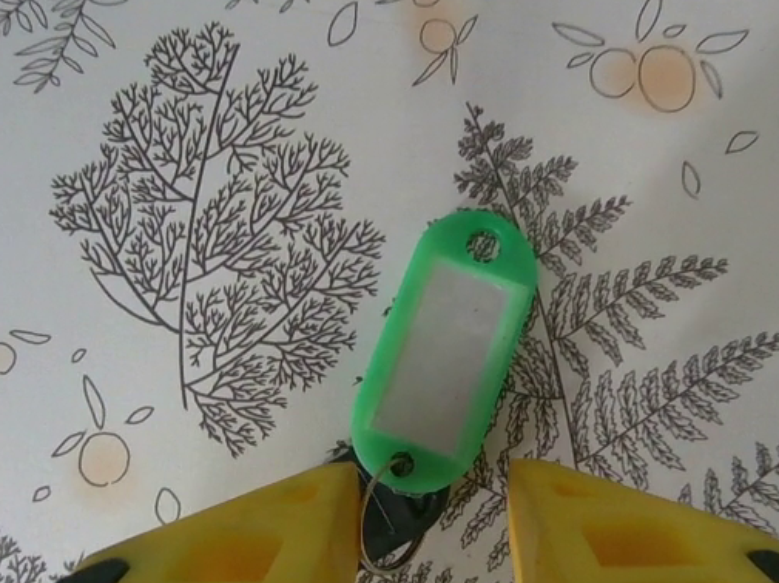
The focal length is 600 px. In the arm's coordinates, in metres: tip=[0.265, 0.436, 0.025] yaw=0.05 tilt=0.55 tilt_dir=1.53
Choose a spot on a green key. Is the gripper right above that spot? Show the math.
Green key: at (441, 355)
Spot straight below the gripper: (433, 483)
Error right in the image: about 0.002 m
Error up in the image: about 0.020 m
Image right, in the arm's axes = (cos(yaw), sin(yaw)) = (cos(0.05), sin(0.05)) = (0.999, 0.050)
Image up, in the arm's axes = (-sin(yaw), cos(yaw)) = (-0.050, 0.999)
Move = error right * image right + error up * image up = 0.002 * (0.999, 0.050) + 0.020 * (-0.050, 0.999) = (0.001, 0.020) m
Goal = tip + move = (0.265, 0.436) + (0.001, 0.020) = (0.266, 0.456) m
Length of the move = sqrt(0.001^2 + 0.020^2) = 0.02002 m
Lined up (within 0.02 m)? 0.02002 >= 0.02, so no
